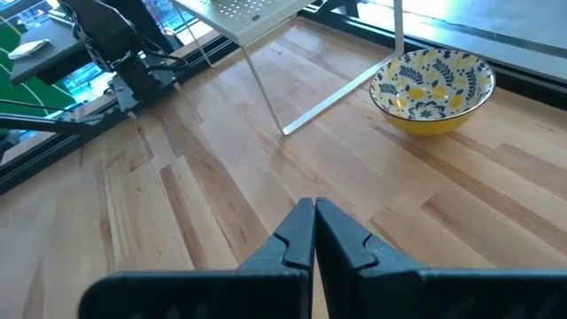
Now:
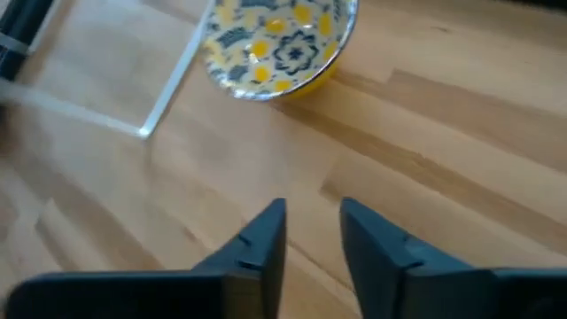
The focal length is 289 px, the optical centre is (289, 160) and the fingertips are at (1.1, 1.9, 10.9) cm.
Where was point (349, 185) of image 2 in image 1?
[450, 208]
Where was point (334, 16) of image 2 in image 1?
[466, 97]
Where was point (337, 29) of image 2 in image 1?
[466, 105]
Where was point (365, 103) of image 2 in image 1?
[474, 157]
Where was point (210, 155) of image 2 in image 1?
[334, 160]
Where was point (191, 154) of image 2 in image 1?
[318, 156]
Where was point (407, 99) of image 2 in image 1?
[511, 163]
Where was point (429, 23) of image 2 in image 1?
[537, 123]
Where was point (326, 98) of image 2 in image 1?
[441, 147]
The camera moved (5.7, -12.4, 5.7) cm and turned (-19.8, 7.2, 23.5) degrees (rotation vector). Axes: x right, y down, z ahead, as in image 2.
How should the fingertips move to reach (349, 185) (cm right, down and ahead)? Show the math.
Same point in image 1: (450, 208)
Lens distortion: small
Without the rotation = (450, 208) rotated by (19.8, -7.2, -23.5) degrees = (397, 50)
Shift in y = 50 - 185 = -135 px
Pixels from centre = 50 - 160 = -110 px
Depth = (focal length * move down - pixels from centre * move ahead) / shift = (289 * (-12.4) - (-110) * 5.7) / (-135) = (-3583.6 - (-627)) / (-135) = -2956.6 / (-135) = 21.9 cm
Right of the camera = (x - centre x) * depth / focal length = (349 - 289) * 21.9 / 289 = 4.5 cm
Down from the camera = (y - centre y) * depth / focal length = (185 - 160) * 21.9 / 289 = 1.9 cm
From the fingertips = (right, down, depth) - fingertips = (4.5, 1.9, 21.9) - (1.1, 1.9, 10.9) = (3.4, 0.0, 11.0) cm
Between the fingers? no
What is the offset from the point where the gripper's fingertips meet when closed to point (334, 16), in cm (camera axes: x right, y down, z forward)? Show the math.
Same point in image 1: (466, 97)
Lens distortion: small
Without the rotation = (466, 97) rotated by (19.8, -7.2, -23.5) degrees = (383, -82)
Shift in y = -82 - 16 = -98 px
Pixels from centre = -82 - 160 = -242 px
Depth = (focal length * move down - pixels from centre * move ahead) / shift = (289 * (-12.4) - (-242) * 5.7) / (-98) = (-3583.6 - (-1379.4)) / (-98) = -2204.2 / (-98) = 22.5 cm
Right of the camera = (x - centre x) * depth / focal length = (334 - 289) * 22.5 / 289 = 3.5 cm
Down from the camera = (y - centre y) * depth / focal length = (16 - 160) * 22.5 / 289 = -11.2 cm
From the fingertips = (right, down, depth) - fingertips = (3.5, -11.2, 22.5) - (1.1, 1.9, 10.9) = (2.4, -13.1, 11.6) cm
Between the fingers? no
